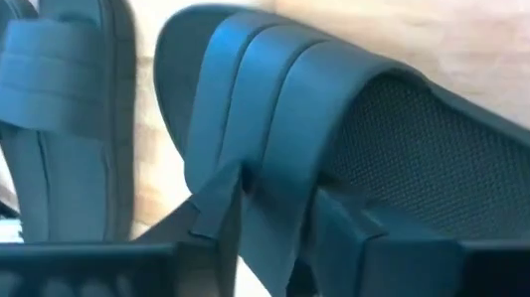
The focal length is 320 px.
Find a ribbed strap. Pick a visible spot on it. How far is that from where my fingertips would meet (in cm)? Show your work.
Where the fingertips would meet: at (276, 174), depth ≈ 10.9 cm
Ribbed strap: at (49, 92), depth ≈ 19.0 cm
Forward = object depth - fingertip depth = 19.0 - 10.9 = 8.1 cm
Right of the fingertips ≈ -12.7 cm
Down from the fingertips ≈ -3.4 cm
Total distance = √(forward² + right² + down²) = √(8.1² + (-12.7)² + (-3.4)²) = 15.4 cm
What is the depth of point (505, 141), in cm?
9.7
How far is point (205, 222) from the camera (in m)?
0.063
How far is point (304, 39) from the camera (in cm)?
9.6
